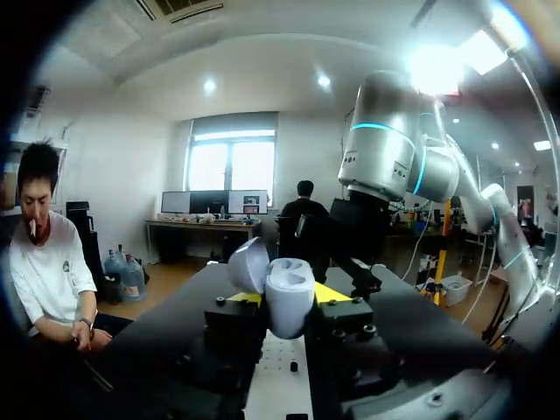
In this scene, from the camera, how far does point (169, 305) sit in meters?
0.323

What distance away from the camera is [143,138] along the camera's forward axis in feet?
6.378

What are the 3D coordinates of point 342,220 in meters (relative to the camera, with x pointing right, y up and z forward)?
(0.067, -0.008, 0.220)

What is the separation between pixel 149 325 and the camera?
0.233 meters

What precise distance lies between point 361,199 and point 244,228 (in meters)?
1.972

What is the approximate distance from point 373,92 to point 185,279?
251.9 cm

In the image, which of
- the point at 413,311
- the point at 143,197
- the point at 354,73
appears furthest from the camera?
the point at 143,197

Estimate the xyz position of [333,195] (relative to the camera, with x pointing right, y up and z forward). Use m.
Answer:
(0.705, 0.283, 2.780)

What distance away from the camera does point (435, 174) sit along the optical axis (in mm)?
207

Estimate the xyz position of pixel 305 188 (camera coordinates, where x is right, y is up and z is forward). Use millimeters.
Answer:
(202, 289, 2084)

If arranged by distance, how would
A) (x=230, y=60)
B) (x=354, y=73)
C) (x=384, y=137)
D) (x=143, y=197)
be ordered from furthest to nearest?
1. (x=143, y=197)
2. (x=354, y=73)
3. (x=230, y=60)
4. (x=384, y=137)

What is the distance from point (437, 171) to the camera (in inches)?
8.03

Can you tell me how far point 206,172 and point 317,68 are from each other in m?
2.404

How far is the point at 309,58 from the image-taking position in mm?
1478

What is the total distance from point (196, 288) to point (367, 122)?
1.750ft

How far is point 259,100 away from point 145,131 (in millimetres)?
1837

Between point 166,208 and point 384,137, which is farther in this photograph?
point 166,208

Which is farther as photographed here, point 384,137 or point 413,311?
point 413,311

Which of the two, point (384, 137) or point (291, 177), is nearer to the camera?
point (384, 137)

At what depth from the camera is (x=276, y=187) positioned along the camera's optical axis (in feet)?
9.254

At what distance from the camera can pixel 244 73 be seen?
5.675ft

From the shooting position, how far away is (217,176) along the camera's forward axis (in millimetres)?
2934

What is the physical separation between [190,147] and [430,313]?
11.966ft
